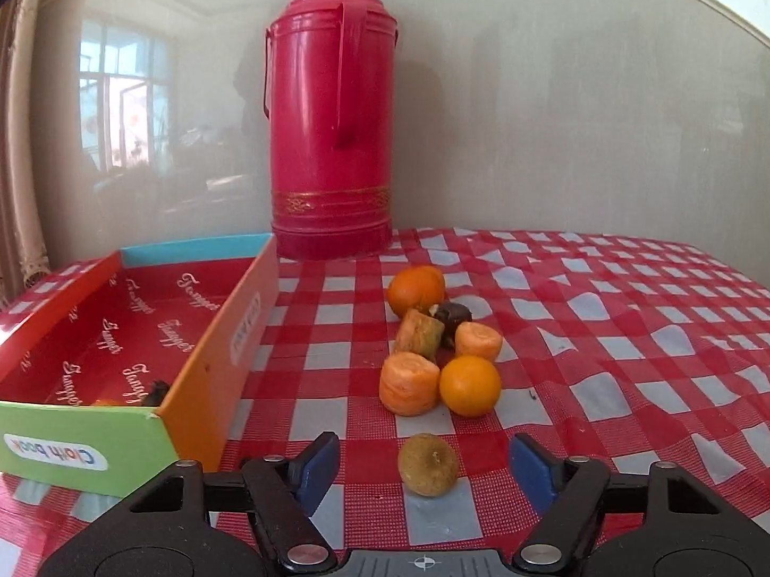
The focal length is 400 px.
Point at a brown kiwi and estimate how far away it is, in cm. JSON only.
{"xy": [429, 465], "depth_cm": 16.1}
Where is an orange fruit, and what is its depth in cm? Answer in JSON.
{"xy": [471, 384], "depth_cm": 20.3}
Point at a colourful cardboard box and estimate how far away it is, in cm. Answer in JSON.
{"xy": [178, 314], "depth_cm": 29.9}
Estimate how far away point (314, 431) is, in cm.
20.0
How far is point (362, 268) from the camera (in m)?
0.403
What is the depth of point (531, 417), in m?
0.215
